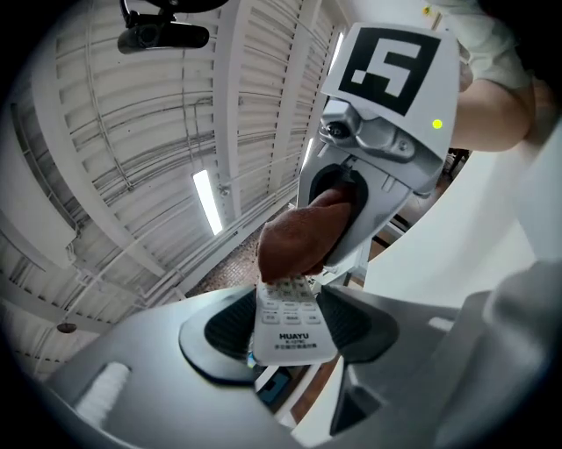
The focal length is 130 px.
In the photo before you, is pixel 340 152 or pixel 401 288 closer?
pixel 340 152

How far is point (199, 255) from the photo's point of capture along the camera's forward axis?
228.8 centimetres

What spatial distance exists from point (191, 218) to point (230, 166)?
1.22 m

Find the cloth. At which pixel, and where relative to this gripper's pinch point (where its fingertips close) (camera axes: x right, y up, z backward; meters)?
(303,237), offset (0.005, 0.043, 0.016)

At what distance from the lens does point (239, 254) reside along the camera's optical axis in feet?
9.40

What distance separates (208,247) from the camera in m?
2.42

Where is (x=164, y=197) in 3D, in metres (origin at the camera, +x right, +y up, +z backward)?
(-1.752, 0.356, -1.544)

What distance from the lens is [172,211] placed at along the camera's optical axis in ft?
5.80

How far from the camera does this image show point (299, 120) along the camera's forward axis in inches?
126.41

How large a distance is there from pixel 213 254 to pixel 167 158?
2118 mm

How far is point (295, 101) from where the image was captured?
7.317 feet

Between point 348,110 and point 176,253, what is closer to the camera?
point 348,110

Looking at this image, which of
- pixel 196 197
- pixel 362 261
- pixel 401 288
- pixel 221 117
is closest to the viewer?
pixel 401 288

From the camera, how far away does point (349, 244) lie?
110 millimetres

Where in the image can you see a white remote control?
[287, 326]

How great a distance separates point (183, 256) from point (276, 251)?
323.4cm

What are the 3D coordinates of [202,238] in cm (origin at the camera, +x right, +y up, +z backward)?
(-182.1, -37.7, -266.8)

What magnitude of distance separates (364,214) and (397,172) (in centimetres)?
4.1

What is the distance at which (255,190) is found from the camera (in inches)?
138.35
